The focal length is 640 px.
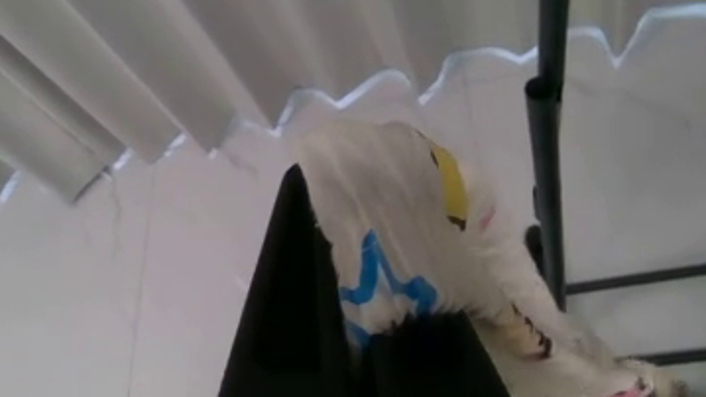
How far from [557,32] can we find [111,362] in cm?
121.9

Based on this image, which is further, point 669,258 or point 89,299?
point 89,299

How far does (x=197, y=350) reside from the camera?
4.356ft

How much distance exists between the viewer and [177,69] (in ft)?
4.538

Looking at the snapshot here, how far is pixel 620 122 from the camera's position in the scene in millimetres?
1338

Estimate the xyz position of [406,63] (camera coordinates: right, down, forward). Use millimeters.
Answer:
(114, -295, 1424)

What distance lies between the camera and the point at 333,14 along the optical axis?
1319mm

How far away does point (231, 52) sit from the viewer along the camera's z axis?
1341mm

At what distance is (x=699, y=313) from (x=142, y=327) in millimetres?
1076

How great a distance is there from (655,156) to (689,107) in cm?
12.6

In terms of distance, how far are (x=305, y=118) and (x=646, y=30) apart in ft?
2.475

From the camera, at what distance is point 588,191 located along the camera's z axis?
1292 millimetres

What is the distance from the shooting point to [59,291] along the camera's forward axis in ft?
4.843

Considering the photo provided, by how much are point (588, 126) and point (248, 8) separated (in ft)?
2.395

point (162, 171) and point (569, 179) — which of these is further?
point (162, 171)

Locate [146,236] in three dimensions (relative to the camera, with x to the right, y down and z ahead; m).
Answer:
(-0.496, 0.093, 1.494)

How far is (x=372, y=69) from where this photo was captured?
4.928 feet

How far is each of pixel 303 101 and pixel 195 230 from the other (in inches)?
16.08

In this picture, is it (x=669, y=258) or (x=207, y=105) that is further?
(x=207, y=105)

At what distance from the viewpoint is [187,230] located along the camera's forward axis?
147.2cm

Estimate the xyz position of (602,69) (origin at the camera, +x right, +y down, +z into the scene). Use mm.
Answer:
(519, -271, 1402)
